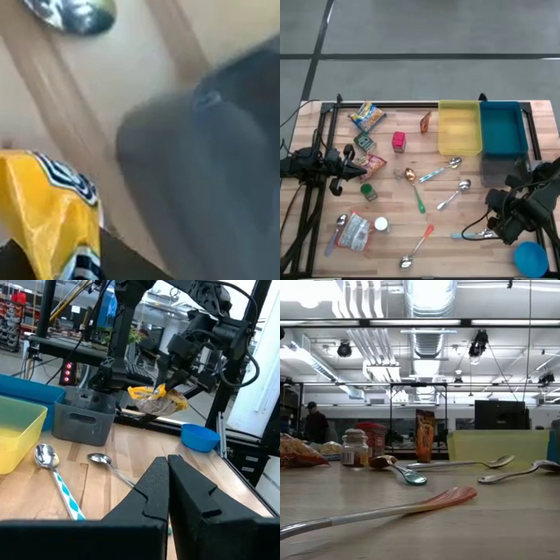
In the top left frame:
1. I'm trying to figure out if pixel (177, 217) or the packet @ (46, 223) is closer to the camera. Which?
packet @ (46, 223)
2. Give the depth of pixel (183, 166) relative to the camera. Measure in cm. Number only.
28.3
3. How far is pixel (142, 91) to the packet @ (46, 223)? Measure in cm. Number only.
20.0
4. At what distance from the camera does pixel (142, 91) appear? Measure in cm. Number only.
27.9
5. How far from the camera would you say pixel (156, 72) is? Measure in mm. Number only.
284
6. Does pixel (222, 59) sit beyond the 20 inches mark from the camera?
no
